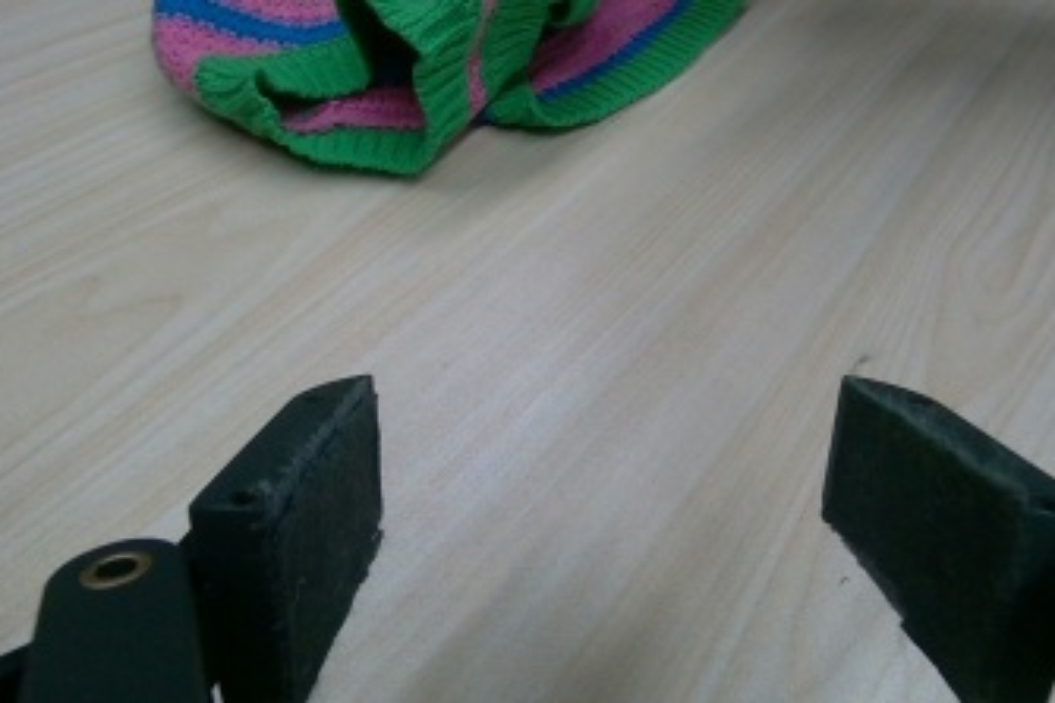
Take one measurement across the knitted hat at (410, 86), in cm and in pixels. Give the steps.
Physical size ≈ 15.5 cm
Edge pixels: (181, 86), (656, 86)
Size in pixels = 656 − 181 = 475 px
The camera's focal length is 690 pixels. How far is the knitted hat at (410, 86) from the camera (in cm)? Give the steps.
Distance = focal length × physical size ÷ size in pixels = 690 × 15.5 ÷ 475 = 22.5 cm
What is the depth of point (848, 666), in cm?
13.2
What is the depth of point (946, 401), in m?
0.171
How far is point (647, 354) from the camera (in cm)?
17.4
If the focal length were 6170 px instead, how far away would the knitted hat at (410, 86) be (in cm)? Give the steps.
Distance = focal length × physical size ÷ size in pixels = 6170 × 15.5 ÷ 475 = 201.3 cm
